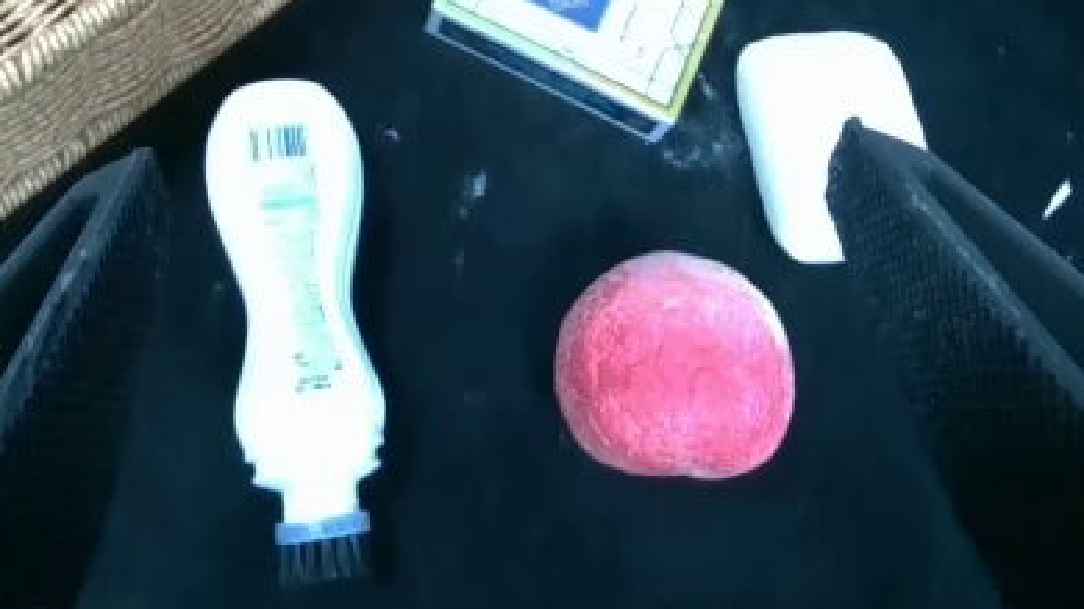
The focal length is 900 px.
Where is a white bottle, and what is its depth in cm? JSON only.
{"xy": [284, 154], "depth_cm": 27.3}
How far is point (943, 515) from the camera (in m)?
0.301
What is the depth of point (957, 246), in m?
0.094
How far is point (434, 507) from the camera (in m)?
0.278
